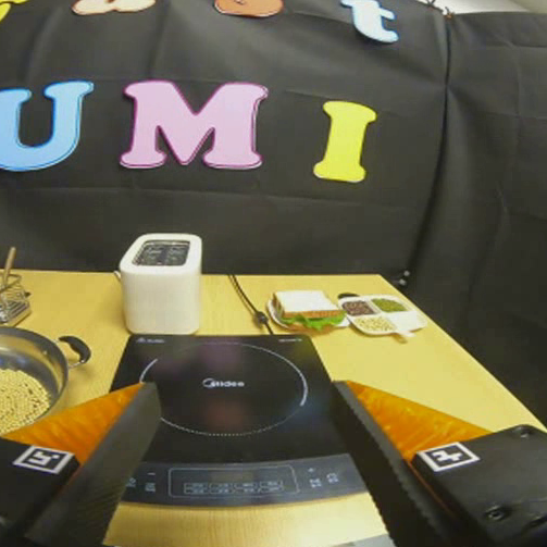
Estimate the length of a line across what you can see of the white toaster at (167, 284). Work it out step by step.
True size: about 12.6 cm
Endpoints: (121, 284), (201, 284)
Size in the image = 201 - 121 = 80 px
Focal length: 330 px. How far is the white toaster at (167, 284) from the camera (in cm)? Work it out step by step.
Distance from the camera = focal length * true size / size in the image = 330 * 12.6 / 80 = 52.0 cm
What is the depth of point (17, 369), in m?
0.385
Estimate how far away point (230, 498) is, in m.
0.228
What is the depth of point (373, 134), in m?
0.861
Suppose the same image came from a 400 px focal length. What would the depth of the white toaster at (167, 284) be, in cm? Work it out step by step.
Distance from the camera = focal length * true size / size in the image = 400 * 12.6 / 80 = 63.0 cm
